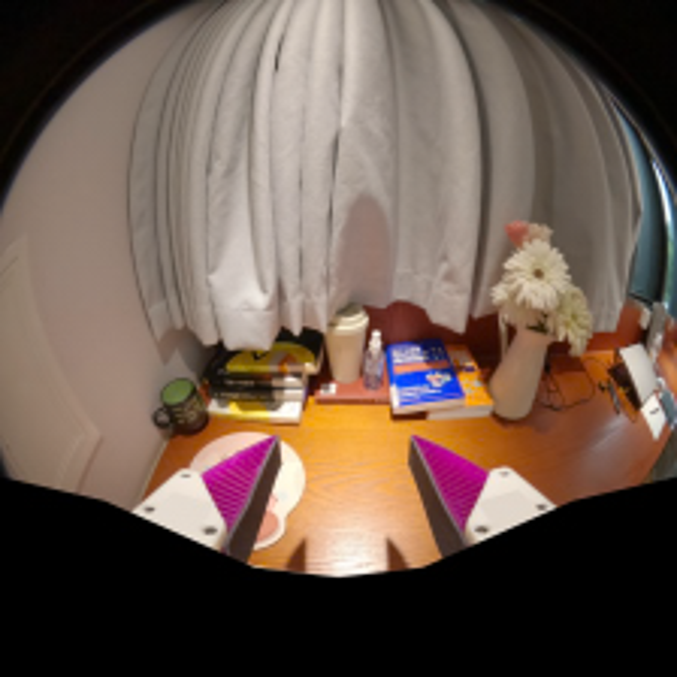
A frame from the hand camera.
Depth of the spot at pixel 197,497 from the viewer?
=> 3.1 inches
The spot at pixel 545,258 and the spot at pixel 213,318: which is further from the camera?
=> the spot at pixel 213,318
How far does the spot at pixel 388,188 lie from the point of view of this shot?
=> 15.0 inches
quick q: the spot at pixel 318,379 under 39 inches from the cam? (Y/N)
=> Y
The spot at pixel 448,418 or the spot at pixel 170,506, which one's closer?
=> the spot at pixel 170,506
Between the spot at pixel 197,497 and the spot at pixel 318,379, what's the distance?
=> 20.3 inches
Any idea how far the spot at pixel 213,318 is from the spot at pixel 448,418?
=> 19.1 inches
